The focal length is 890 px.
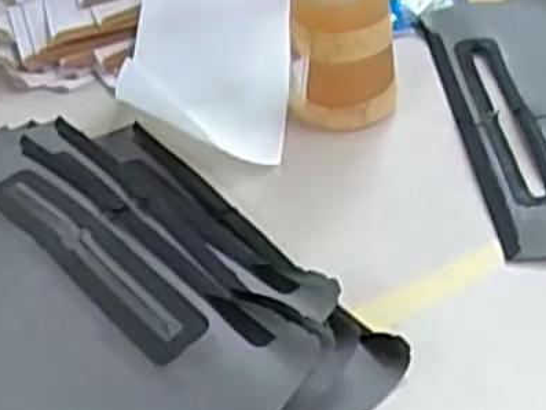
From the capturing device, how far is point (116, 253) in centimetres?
42.4

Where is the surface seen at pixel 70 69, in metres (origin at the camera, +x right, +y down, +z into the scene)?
(-0.141, -0.094, 0.613)

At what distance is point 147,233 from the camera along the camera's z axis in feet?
1.413

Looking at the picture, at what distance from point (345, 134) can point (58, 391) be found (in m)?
0.243

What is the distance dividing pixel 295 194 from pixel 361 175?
39 millimetres

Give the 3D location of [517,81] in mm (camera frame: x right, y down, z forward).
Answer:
(151, -76, 548)

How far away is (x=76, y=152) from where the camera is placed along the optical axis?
19.63 inches

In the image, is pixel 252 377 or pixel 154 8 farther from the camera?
pixel 154 8

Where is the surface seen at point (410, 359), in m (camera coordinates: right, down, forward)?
(0.059, 0.066, 0.386)

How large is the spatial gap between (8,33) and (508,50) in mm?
337

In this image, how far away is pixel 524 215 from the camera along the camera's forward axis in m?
0.457

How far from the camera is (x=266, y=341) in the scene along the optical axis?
0.375 metres

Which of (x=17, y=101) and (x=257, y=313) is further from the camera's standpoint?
(x=17, y=101)

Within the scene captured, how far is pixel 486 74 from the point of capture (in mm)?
567

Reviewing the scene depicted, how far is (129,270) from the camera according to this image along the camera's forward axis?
414mm

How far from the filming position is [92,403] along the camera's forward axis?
1.192ft

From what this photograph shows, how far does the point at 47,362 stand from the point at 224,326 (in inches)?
3.05

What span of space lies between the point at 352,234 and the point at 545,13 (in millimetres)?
258

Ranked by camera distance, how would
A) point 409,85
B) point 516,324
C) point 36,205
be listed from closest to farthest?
1. point 516,324
2. point 36,205
3. point 409,85

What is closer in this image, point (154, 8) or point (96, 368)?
point (96, 368)

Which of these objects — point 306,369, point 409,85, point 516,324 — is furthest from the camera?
point 409,85

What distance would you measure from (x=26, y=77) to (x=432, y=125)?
281 mm

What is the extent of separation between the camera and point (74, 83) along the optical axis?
0.614 meters
